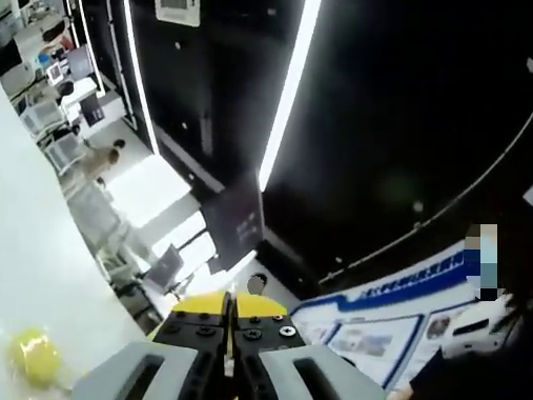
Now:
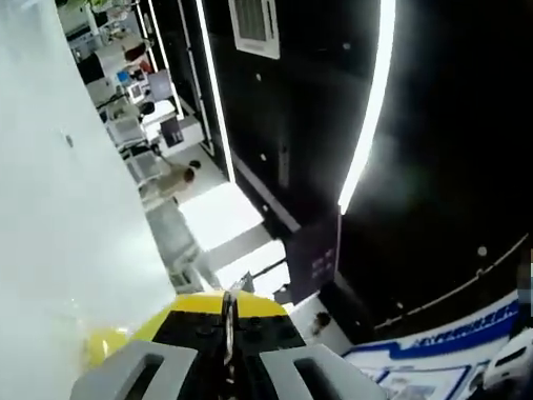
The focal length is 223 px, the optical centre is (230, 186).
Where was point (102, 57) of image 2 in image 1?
[20, 42]
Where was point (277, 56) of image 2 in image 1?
[196, 23]
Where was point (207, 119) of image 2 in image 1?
[128, 93]
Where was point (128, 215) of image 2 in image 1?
[47, 205]
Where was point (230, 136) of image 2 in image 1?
[152, 108]
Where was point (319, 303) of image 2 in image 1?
[257, 264]
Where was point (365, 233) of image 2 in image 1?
[294, 192]
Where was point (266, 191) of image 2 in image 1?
[190, 159]
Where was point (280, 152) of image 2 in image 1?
[201, 119]
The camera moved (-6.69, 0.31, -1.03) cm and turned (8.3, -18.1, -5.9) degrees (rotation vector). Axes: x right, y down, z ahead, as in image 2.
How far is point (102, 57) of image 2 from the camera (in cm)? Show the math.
Match in image 1: (20, 42)
Lens distortion: too large to triangulate
Depth: about 182.0 cm
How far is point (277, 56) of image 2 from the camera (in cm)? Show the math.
Match in image 1: (196, 23)
Lens distortion: too large to triangulate
Depth: about 200.1 cm
